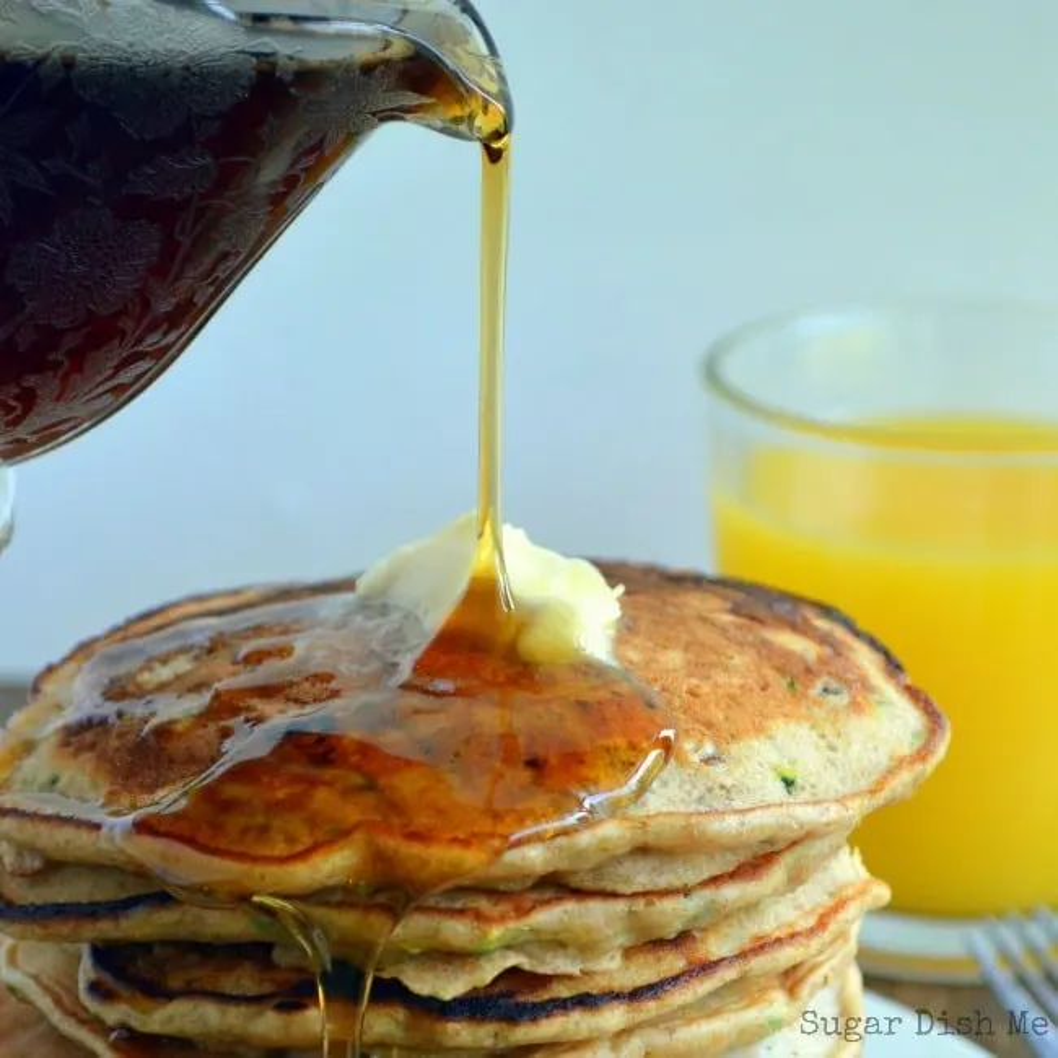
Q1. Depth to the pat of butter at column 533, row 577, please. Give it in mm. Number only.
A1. 352

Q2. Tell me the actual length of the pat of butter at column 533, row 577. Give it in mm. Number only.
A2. 32

